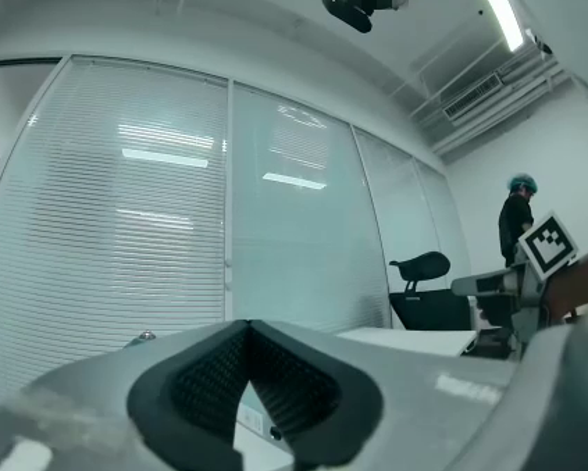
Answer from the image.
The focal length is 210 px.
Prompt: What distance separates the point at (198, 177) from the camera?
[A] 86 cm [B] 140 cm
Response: A

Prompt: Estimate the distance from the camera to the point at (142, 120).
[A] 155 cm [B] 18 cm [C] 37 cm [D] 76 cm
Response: D

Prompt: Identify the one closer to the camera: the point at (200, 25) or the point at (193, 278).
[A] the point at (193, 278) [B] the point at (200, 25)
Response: A

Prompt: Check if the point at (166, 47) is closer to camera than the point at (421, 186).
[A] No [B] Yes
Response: B

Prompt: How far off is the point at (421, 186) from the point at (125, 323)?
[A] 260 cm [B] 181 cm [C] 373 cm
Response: A

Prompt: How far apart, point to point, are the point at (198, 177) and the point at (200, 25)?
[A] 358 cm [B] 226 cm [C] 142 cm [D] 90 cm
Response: C

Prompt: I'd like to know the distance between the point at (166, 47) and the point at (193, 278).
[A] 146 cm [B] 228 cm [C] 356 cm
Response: A

